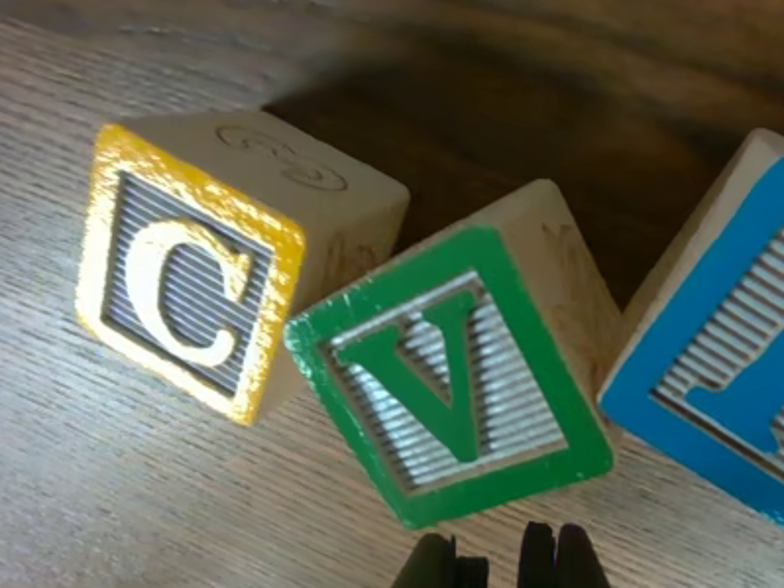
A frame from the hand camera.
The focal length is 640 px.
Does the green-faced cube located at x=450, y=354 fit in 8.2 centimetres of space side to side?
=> yep
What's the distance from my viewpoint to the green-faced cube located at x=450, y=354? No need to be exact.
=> 7 centimetres
